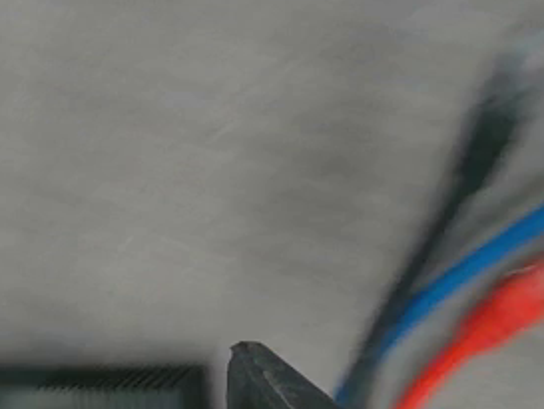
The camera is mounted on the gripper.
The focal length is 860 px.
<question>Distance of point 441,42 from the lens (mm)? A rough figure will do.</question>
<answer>263</answer>
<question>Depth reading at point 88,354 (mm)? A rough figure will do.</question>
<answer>296</answer>
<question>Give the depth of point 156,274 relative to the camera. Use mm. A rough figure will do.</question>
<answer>288</answer>
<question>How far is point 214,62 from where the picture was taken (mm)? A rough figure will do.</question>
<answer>278</answer>
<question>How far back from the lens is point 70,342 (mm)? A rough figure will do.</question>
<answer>297</answer>
